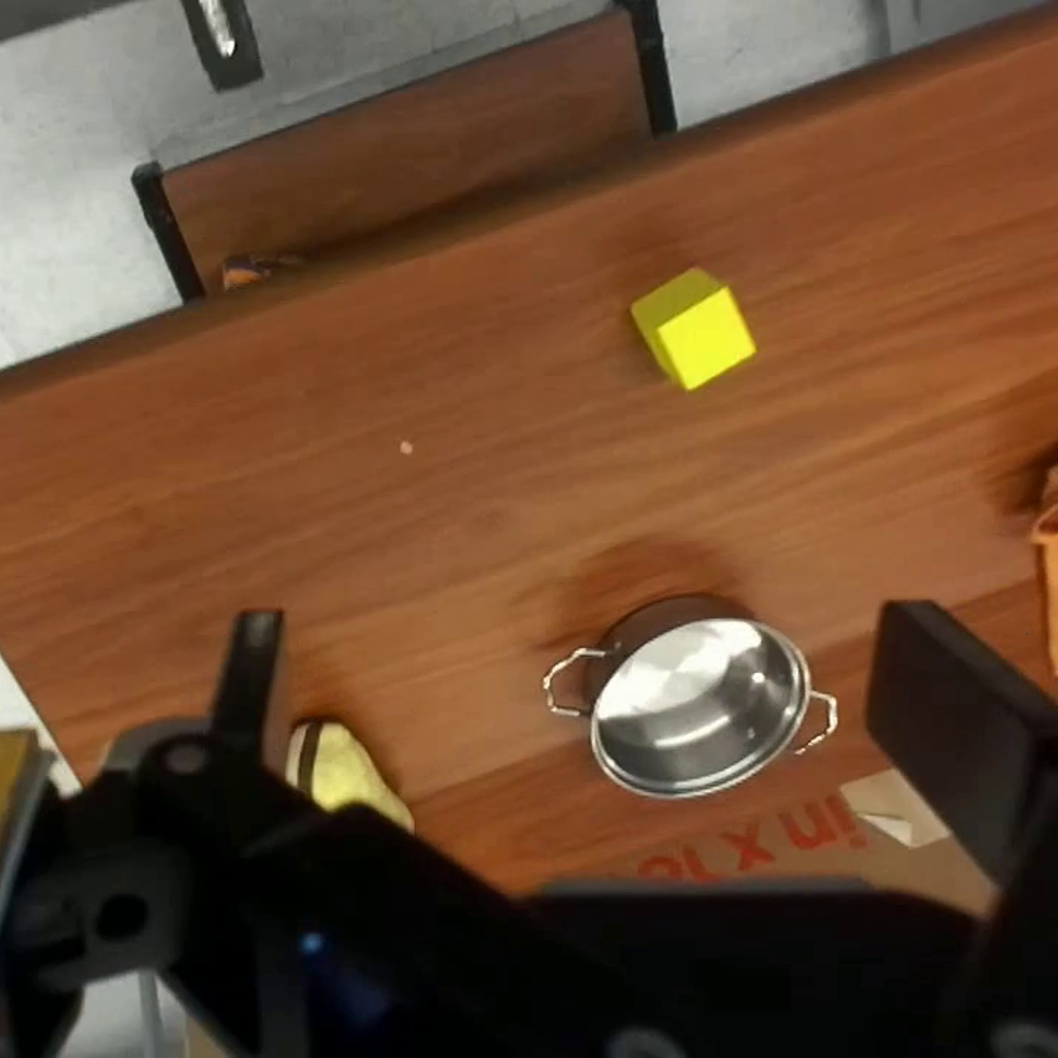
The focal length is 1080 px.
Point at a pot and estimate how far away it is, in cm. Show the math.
Location: (694, 681)
Opposite edges: (598, 761), (787, 638)
Span in the image = √((787 − 598)² + (761 − 638)²) = 225 px
Physical span ≈ 10.0 cm
Distance from the camera = focal length × physical span ÷ span in the image = 1080 × 10.0 ÷ 225 = 48.0 cm
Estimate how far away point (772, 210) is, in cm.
40.6
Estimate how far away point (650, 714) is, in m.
0.508
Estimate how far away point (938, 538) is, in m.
0.494
